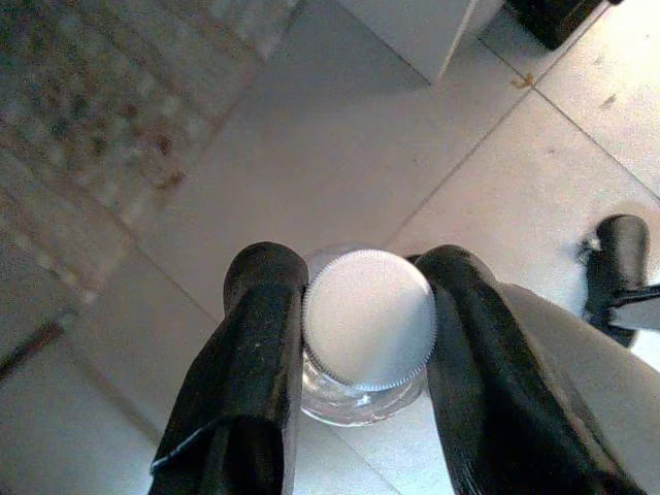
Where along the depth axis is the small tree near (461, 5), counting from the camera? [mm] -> I can't see the small tree here.
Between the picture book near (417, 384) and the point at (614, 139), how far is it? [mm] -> I can't answer that: there isn't a picture book in the photo.
